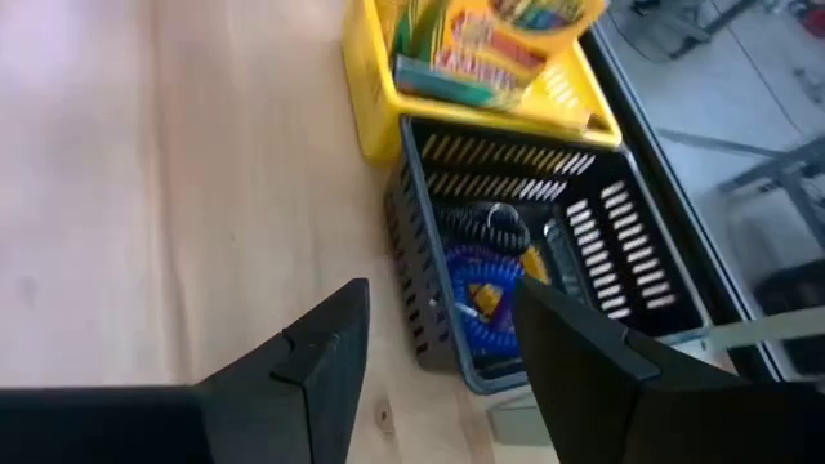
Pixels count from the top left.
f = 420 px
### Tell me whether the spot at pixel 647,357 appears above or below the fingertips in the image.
below

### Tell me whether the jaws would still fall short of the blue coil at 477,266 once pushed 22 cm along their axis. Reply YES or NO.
NO

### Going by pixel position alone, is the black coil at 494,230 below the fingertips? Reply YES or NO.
NO

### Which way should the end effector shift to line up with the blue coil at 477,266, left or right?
right

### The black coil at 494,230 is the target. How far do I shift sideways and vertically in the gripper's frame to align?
right by 3.5 cm and down by 2.7 cm

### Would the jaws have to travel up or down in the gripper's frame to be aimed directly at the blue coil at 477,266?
down

